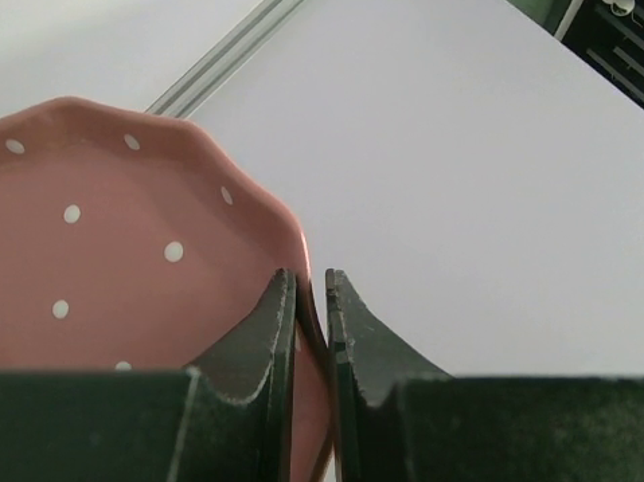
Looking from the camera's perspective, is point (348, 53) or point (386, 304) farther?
point (348, 53)

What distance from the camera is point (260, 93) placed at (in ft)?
2.27

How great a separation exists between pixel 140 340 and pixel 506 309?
49.8cm

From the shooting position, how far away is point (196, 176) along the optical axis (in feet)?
0.57

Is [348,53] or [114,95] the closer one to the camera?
[114,95]

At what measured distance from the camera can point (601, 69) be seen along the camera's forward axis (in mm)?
2685

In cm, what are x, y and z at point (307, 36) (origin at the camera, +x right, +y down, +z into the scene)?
(-2.0, -27.5, 69.4)

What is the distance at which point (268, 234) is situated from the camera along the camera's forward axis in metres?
0.16

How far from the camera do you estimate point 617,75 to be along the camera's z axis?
2.65 m

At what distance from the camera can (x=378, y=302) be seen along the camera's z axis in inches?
24.32

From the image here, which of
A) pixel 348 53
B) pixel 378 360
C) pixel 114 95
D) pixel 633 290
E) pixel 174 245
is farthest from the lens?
pixel 348 53

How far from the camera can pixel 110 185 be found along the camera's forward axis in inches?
7.25

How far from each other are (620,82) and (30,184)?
308.2 centimetres

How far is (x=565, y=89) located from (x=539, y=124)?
54 millimetres

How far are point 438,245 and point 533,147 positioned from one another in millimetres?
163

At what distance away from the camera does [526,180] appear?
61.0 centimetres

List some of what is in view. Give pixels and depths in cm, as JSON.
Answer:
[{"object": "pink dotted plate", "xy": [69, 255], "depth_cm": 18.6}]

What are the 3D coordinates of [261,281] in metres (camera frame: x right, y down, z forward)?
(-0.019, 0.012, 0.164)
